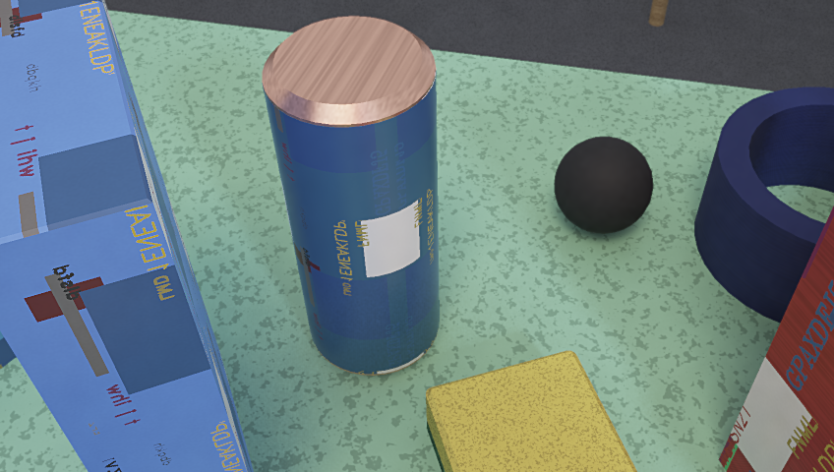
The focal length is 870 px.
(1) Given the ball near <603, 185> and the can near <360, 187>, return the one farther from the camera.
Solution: ball
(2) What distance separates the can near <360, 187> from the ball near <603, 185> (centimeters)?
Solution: 13.6
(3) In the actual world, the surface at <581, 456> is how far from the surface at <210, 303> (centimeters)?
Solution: 17.1
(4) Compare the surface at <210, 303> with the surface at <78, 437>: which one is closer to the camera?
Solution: surface at <78, 437>
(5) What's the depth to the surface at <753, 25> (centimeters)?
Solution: 164.4
